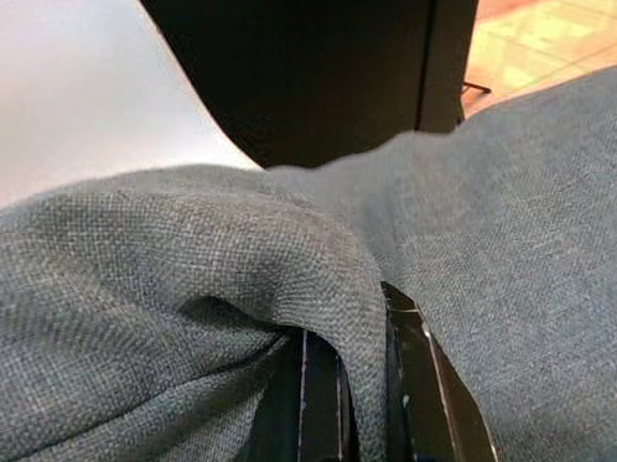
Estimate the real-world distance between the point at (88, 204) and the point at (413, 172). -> roughly 8.0 centimeters
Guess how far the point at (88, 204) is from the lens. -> roughly 8.1 centimeters
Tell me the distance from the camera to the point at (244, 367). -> roughly 9.0 centimeters
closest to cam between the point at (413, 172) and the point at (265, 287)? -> the point at (265, 287)
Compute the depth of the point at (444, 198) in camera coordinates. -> roughly 12.1 centimeters
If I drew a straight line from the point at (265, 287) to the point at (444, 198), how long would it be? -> roughly 5.8 centimeters
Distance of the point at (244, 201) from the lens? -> roughly 9.3 centimeters
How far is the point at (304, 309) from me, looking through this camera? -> roughly 8.1 centimeters
